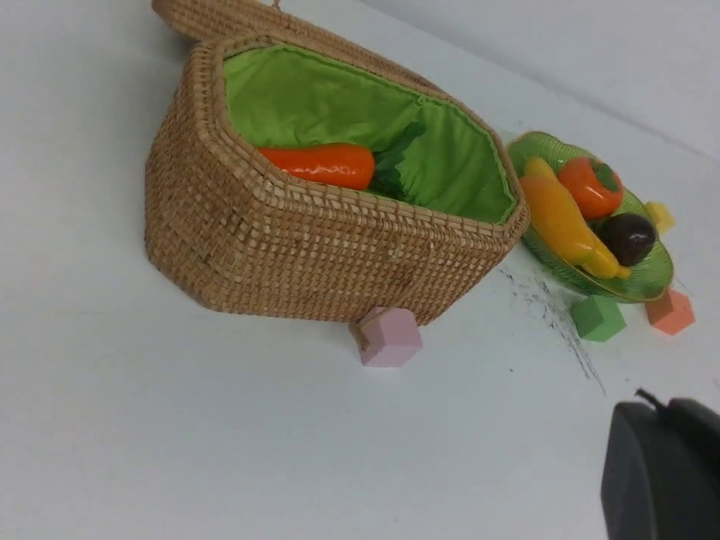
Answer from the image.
straight-line distance the spot at (326, 88) to the spot at (35, 517) (cm) = 36.2
more distant of the spot at (326, 88) / the spot at (560, 114) = spot at (560, 114)
Euclidean distance the spot at (212, 198) to the spot at (597, 346) (cm) = 44.9
farther from lens, the spot at (328, 211) or the spot at (688, 473) = spot at (328, 211)
